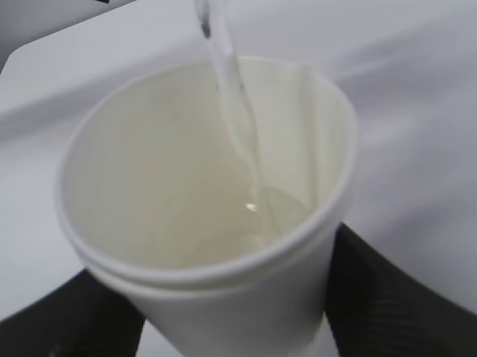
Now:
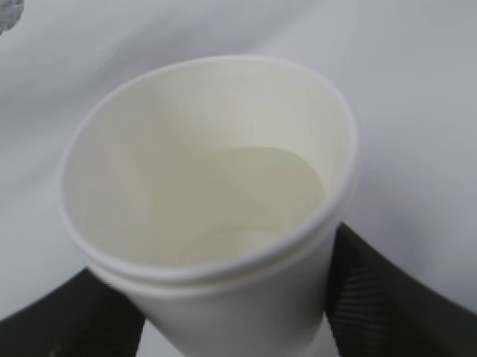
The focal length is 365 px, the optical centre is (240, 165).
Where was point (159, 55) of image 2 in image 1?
[404, 62]
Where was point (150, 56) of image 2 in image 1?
[392, 61]
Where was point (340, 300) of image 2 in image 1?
on the gripper
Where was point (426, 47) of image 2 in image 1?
out of view
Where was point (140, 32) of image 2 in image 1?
[379, 32]
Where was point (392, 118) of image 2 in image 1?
out of view
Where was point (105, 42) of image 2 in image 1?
[337, 34]
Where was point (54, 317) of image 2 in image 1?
on the gripper
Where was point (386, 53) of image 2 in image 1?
out of view
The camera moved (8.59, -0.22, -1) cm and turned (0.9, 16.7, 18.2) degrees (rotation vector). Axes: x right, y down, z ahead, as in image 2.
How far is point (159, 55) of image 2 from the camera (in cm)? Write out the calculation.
Match in image 1: (404, 62)
Lens distortion: small
Corrected for the turn = (404, 62) rotated by (-0.9, -16.7, -18.2) degrees = (254, 48)
Parallax in x = 254 − 159 = 95 px
Pixels from centre = 254 − 240 = 14 px
Depth = (focal length × move right − pixels from centre × move ahead) / parallax = (365 × 8.59 − 14 × (-1)) / 95 = (3135.35 − (-14)) / 95 = 3149.35 / 95 = 33.2 cm
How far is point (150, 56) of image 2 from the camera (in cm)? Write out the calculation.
Match in image 1: (392, 61)
Lens distortion: small
Corrected for the turn = (392, 61) rotated by (-0.9, -16.7, -18.2) degrees = (243, 50)
Parallax in x = 243 − 150 = 93 px
Pixels from centre = 243 − 240 = 3 px
Depth = (focal length × move right − pixels from centre × move ahead) / parallax = (365 × 8.59 − 3 × (-1)) / 93 = (3135.35 − (-3)) / 93 = 3138.35 / 93 = 33.7 cm
